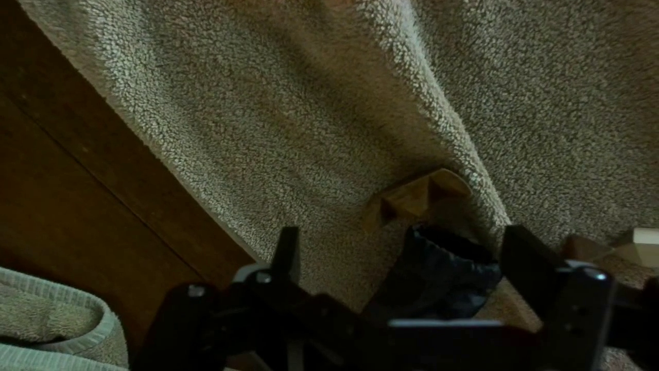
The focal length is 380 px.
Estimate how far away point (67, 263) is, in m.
0.306
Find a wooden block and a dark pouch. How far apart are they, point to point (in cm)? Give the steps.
Wooden block: at (412, 200), depth ≈ 25.3 cm
Dark pouch: at (432, 281), depth ≈ 24.3 cm
Gap in the image plane ≈ 5.3 cm
Depth gap = 25.3 − 24.3 = 1.0 cm
Total distance = √(gap in the image plane² + depth gap²) = √(5.3² + 1.0²) = 5.4 cm
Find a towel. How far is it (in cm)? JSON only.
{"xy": [97, 335], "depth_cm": 31.0}
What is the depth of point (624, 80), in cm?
24.1
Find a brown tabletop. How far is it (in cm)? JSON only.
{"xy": [67, 221], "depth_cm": 29.1}
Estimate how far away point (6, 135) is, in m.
0.264
